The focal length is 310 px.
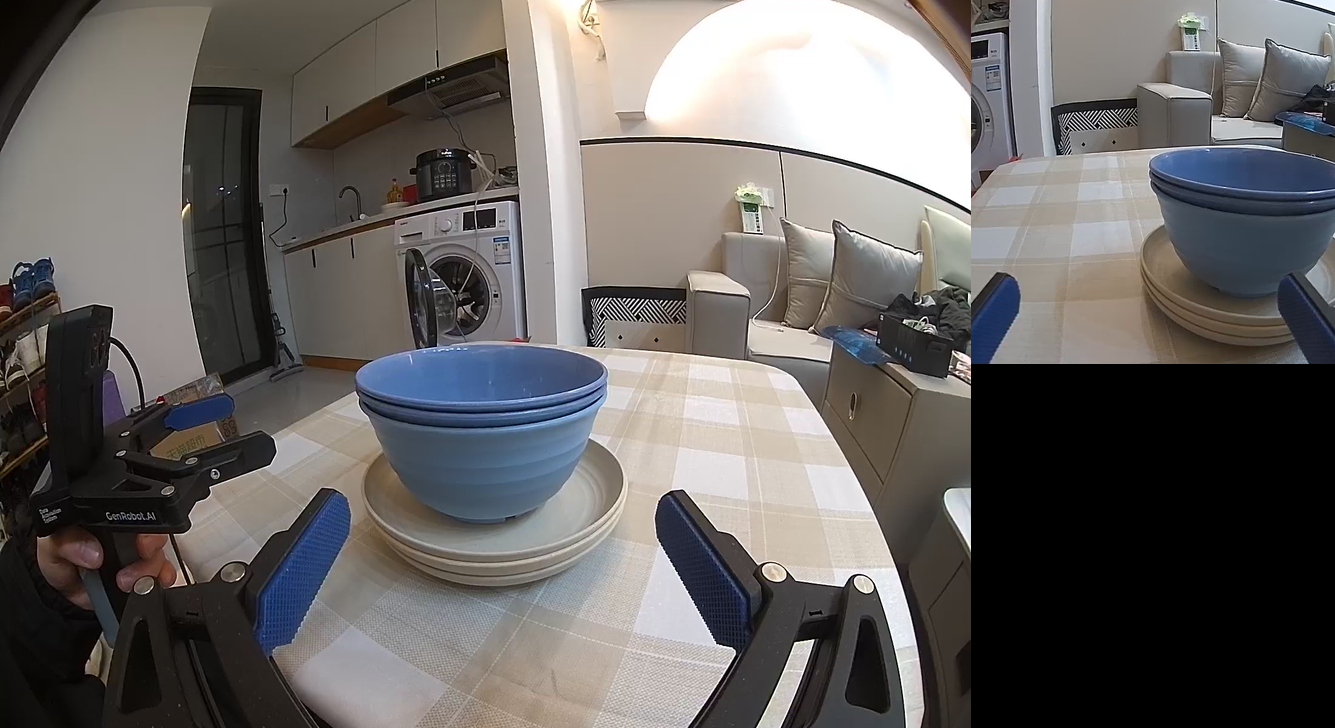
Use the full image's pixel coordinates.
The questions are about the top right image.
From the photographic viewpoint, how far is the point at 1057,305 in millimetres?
255

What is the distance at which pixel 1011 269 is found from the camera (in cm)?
29.9

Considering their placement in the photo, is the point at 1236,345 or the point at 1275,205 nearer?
the point at 1275,205

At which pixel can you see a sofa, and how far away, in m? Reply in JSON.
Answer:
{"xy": [1245, 132], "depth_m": 1.367}

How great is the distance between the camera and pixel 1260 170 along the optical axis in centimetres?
30.9

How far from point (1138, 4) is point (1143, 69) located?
42.1cm

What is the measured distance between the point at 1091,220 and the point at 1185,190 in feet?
0.819

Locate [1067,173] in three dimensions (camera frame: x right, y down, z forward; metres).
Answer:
(-0.165, -0.016, 0.582)

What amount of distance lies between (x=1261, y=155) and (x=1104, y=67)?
1.655 metres

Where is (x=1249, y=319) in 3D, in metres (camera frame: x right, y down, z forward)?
(0.061, 0.087, 0.176)

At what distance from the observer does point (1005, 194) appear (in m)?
0.486

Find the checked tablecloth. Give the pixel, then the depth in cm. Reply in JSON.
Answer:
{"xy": [1062, 233], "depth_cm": 37.6}

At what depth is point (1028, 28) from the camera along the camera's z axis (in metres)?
1.146

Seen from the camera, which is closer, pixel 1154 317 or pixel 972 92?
pixel 1154 317

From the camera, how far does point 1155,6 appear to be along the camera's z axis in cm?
168.6

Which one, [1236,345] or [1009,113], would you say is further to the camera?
[1009,113]

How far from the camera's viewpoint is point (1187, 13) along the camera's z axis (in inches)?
68.27

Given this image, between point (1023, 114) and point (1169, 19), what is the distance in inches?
42.78

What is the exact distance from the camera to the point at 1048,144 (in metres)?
1.501
